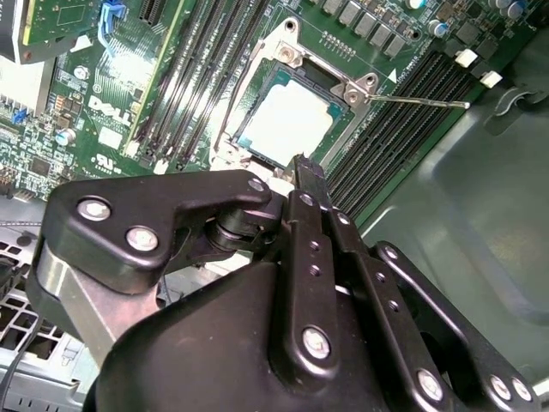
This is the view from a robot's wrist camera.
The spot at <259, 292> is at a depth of 8 cm.
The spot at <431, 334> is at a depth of 10 cm.
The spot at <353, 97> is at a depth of 20 cm.
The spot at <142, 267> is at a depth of 7 cm.
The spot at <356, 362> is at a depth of 7 cm.
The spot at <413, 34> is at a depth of 18 cm.
